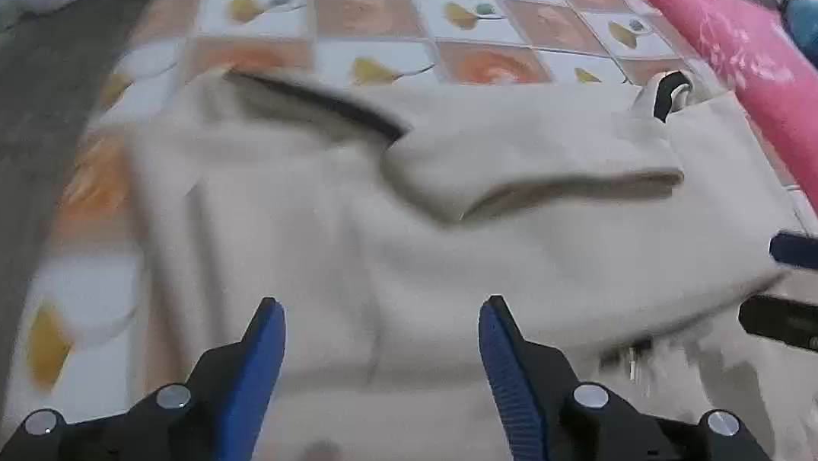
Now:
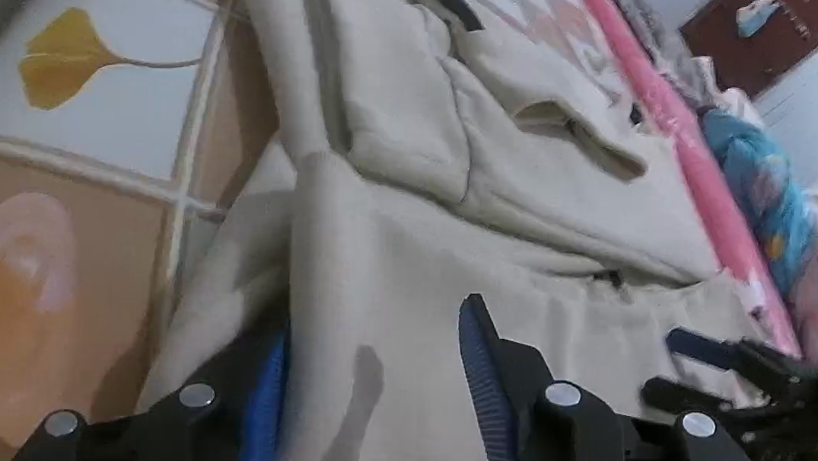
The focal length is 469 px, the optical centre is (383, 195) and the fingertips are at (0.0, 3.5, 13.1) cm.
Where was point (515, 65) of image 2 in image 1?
[455, 158]
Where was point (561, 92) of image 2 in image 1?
[521, 163]
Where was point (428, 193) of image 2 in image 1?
[333, 381]
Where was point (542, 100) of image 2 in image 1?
[490, 190]
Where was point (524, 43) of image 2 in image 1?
[472, 114]
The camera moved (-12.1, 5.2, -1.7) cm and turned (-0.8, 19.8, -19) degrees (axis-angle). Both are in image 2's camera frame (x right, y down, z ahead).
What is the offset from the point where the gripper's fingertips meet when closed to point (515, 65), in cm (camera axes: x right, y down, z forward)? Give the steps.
Same point in image 1: (455, 158)
Lens distortion: small
With the camera's turn undone = (455, 158) rotated by (0.8, -19.8, 19) degrees = (304, 150)
Parallax in x = 304 - 515 = -211 px
Pixels from centre = 304 - 383 = -79 px
Depth = (focal length * move right - pixels from centre * move ahead) / parallax = (469 * (-12.1) - (-79) * (-1.7)) / (-211) = (-5674.9 - 134.3) / (-211) = -5809.2 / (-211) = 27.5 cm
Right of the camera ~ 8.2 cm
Down from the camera ~ -8.0 cm
From the fingertips = (right, down, depth) - fingertips = (8.2, -8.0, 27.5) - (0.0, 3.5, 13.1) = (8.2, -11.5, 14.4) cm
Would closing now pinch that exact spot? no
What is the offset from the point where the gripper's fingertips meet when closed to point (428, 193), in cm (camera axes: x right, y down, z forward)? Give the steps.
Same point in image 1: (333, 381)
Lens distortion: small
With the camera's turn undone = (333, 381) rotated by (0.8, -19.8, 19) degrees = (92, 338)
Parallax in x = 92 - 428 = -336 px
Pixels from centre = 92 - 383 = -291 px
Depth = (focal length * move right - pixels from centre * move ahead) / parallax = (469 * (-12.1) - (-291) * (-1.7)) / (-336) = (-5674.9 - 494.7) / (-336) = -6169.6 / (-336) = 18.4 cm
Right of the camera = (x - centre x) * depth / focal length = (428 - 383) * 18.4 / 469 = 1.8 cm
Down from the camera = (y - centre y) * depth / focal length = (193 - 195) * 18.4 / 469 = -0.1 cm
From the fingertips = (right, down, depth) - fingertips = (1.8, -0.1, 18.4) - (0.0, 3.5, 13.1) = (1.8, -3.6, 5.3) cm
Would closing now pinch that exact spot? no
